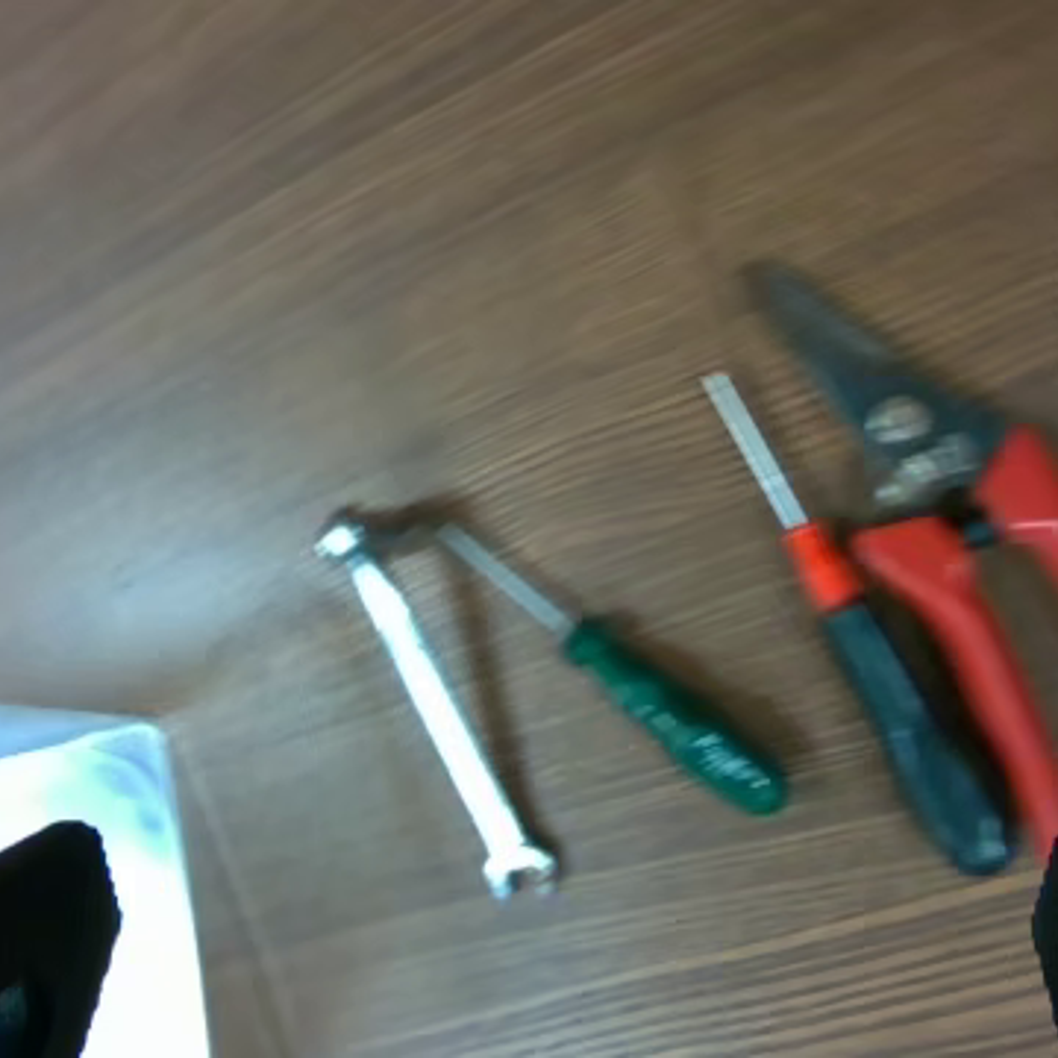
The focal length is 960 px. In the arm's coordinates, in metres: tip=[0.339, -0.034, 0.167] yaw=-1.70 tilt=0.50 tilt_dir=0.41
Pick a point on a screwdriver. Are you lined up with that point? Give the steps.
Screwdriver: at (671, 709)
Going straight down, the gripper lands at: (753, 649)
Offset right in the picture ≈ -0.020 m
Offset up in the picture ≈ -0.015 m
Picture right, in the arm's axes = (cos(yaw), sin(yaw)) = (cos(-1.70), sin(-1.70)) = (-0.129, -0.992)
Picture up, in the arm's axes = (-sin(yaw), cos(yaw)) = (0.992, -0.129)
Move = offset right * picture right + offset up * picture up = -0.020 * (-0.129, -0.992) + (-0.015) * (0.992, -0.129) = (-0.012, 0.022) m
New position = tip + move = (0.339, -0.034) + (-0.012, 0.022) = (0.327, -0.012) m
Length of the move = sqrt((-0.012)^2 + 0.022^2) = 0.025 m
Lined up (within 0.02 m)? 0.025 >= 0.02, so no
